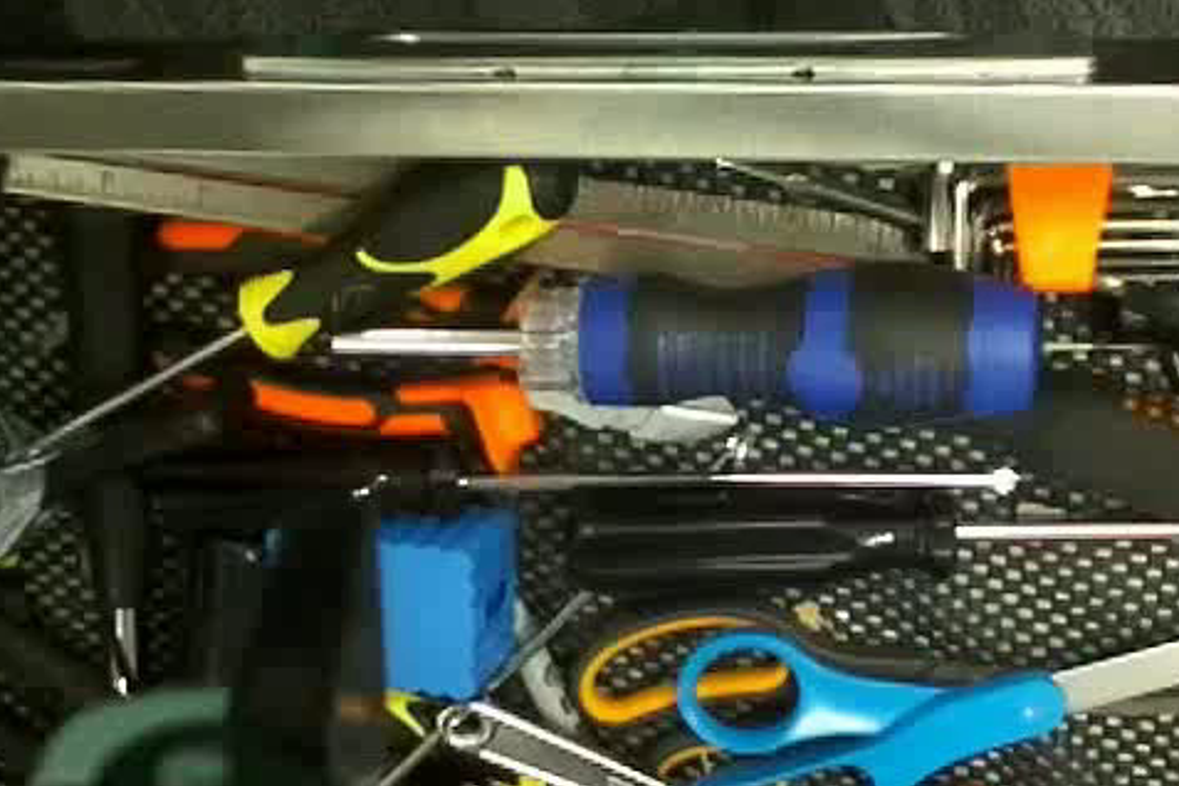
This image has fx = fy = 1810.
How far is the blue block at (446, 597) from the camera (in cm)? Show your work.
True size ≈ 5.1 cm
Edges: (446, 517), (446, 698)
Size in the image = 698 - 517 = 181 px
Depth = focal length * true size / size in the image = 1810 * 5.1 / 181 = 51.0 cm
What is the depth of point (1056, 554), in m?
0.51
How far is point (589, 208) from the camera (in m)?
0.50
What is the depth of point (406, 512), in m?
0.52
